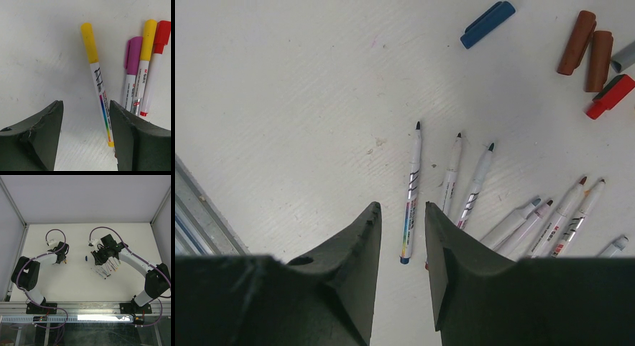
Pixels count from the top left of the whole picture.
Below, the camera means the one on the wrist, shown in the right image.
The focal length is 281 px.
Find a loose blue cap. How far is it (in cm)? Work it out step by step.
Location: (487, 23)
Endpoints: (480, 15), (492, 31)
Size in the image = √((492 − 480)² + (31 − 15)²) = 20 px
Actual size ≈ 1.5 cm
Depth = focal length × actual size ÷ size in the image = 281 × 1.5 ÷ 20 = 21.1 cm
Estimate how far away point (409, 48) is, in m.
0.233
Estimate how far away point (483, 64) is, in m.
0.224
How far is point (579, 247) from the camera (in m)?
0.242
